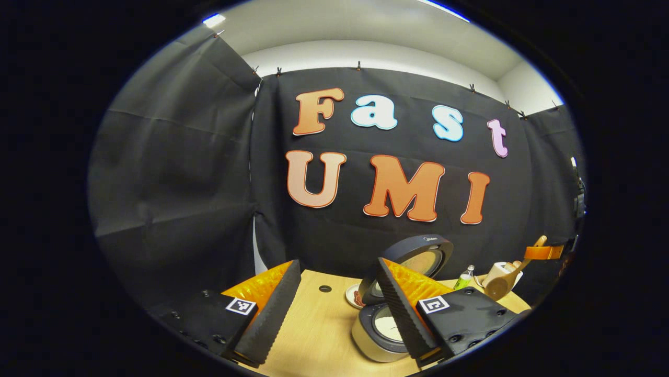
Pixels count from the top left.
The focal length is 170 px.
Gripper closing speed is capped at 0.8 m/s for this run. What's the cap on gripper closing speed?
0.8 m/s
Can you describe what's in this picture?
A fisheye view shows two black and orange gripper fingers over a light wooden table with an open round cooker, a small bottle and other items, in front of a black curtain with colourful letters spelling "Fast UMI".
Tell me the distance between the point at (305, 311) and the point at (248, 230).
Roughly 627 millimetres in a straight line.
Checking: how far is the point at (351, 296) from the point at (377, 157)?
Somewhere around 710 millimetres.
how far is the point at (372, 99) from the point at (314, 243) in real life
Roughly 940 millimetres.
How much more distant than the point at (377, 157) is the point at (248, 230)?
Roughly 133 millimetres.
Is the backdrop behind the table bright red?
No, the backdrop is black.
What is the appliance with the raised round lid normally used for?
It's normally used for cooking food such as rice.
